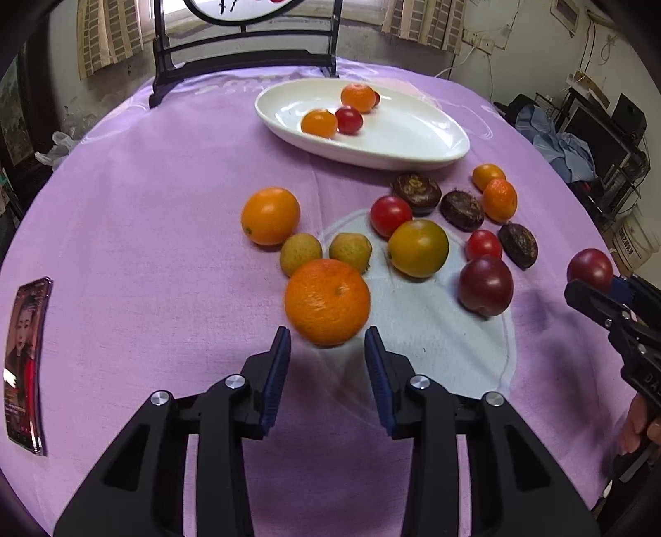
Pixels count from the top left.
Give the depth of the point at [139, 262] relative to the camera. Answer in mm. 150
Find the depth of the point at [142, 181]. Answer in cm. 19.3
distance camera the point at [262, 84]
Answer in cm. 33.2
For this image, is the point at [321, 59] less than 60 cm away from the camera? yes
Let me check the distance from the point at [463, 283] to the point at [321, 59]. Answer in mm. 479
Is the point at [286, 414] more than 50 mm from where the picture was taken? yes
